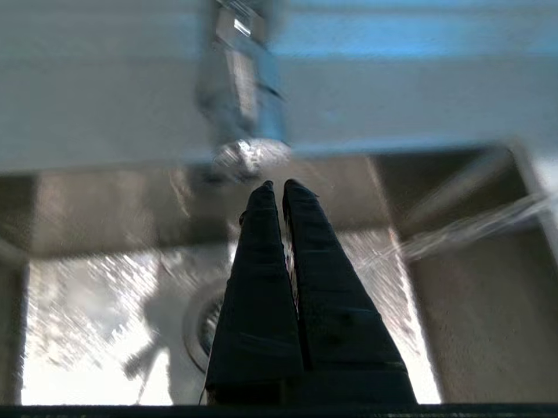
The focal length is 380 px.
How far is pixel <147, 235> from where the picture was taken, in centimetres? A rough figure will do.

37 centimetres

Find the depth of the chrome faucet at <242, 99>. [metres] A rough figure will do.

0.21 metres

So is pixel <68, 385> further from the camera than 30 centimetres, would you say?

Yep

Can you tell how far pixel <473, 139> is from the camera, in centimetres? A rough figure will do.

31 centimetres

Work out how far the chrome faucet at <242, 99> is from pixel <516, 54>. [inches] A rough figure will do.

11 inches

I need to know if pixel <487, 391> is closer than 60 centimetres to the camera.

Yep

